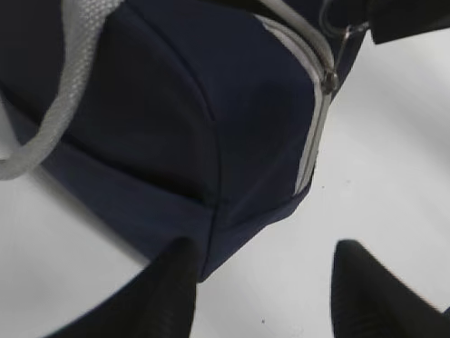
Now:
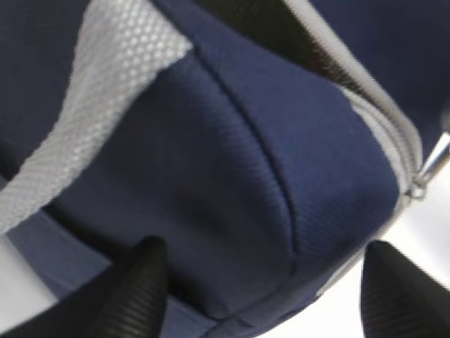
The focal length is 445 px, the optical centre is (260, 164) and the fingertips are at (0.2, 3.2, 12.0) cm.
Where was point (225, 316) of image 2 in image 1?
[216, 201]
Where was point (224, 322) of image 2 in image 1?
[217, 207]
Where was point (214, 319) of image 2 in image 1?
[211, 207]
